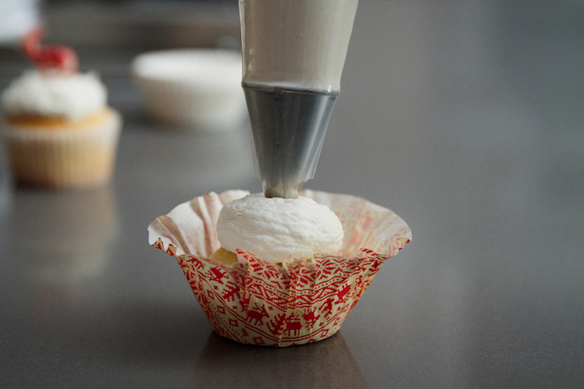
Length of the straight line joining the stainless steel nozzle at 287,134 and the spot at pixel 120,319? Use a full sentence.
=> Going straight from the stainless steel nozzle at 287,134 to the spot at pixel 120,319 covers 0.092 m.
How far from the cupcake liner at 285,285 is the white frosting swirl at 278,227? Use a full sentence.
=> A string stretched from the white frosting swirl at 278,227 to the cupcake liner at 285,285 would measure 0.020 m.
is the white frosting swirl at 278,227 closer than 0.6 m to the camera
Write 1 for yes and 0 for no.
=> 1
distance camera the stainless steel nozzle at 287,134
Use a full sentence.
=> Seen from the camera, the stainless steel nozzle at 287,134 lies at a depth of 0.312 m.
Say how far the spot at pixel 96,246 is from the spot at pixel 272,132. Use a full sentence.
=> The straight-line distance between the spot at pixel 96,246 and the spot at pixel 272,132 is 0.144 m.
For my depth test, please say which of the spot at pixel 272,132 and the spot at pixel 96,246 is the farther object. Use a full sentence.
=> Comparing the spot at pixel 96,246 and the spot at pixel 272,132, the more distant object is the spot at pixel 96,246.
